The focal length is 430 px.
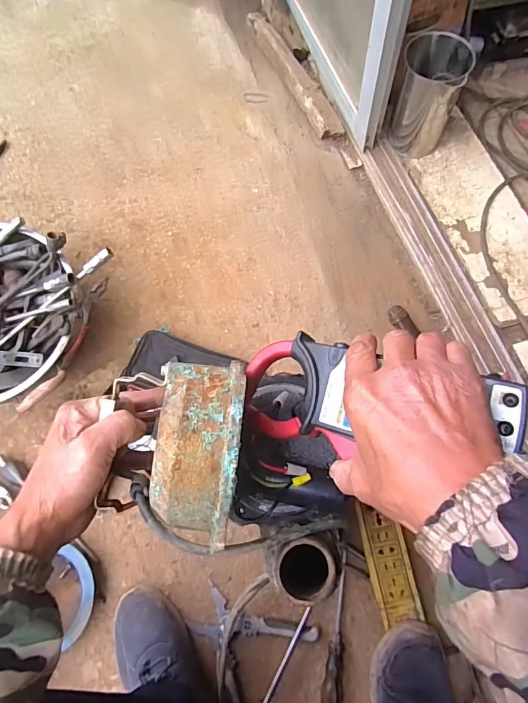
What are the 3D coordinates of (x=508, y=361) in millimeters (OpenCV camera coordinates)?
(493, 19, 860)

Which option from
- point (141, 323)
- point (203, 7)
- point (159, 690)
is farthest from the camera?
point (203, 7)

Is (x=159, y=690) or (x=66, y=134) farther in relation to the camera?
(x=66, y=134)

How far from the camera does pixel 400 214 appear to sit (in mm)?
954

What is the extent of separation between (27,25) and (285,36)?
2.327 ft

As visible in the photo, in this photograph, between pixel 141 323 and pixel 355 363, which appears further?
pixel 141 323

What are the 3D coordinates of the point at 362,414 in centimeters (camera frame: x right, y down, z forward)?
(6.1, 3.9, 26.9)

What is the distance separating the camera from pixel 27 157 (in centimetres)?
98.9

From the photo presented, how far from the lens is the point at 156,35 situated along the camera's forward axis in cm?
107.9

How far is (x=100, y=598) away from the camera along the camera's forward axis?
712 millimetres

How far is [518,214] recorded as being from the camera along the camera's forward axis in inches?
38.69

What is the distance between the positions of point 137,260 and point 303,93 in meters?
0.590

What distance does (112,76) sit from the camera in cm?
104.7

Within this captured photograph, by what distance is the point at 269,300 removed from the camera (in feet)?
2.736

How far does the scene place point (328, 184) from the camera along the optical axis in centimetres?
95.8

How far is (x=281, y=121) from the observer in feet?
3.288

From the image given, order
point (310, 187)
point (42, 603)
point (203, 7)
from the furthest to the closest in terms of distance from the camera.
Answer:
point (203, 7), point (310, 187), point (42, 603)

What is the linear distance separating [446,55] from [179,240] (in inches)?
27.06

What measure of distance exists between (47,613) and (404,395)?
27.7cm

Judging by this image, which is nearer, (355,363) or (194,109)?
(355,363)

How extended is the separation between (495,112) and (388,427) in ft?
3.829

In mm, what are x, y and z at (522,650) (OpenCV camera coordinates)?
(105, 121, 179)

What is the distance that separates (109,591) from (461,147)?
120.9 cm
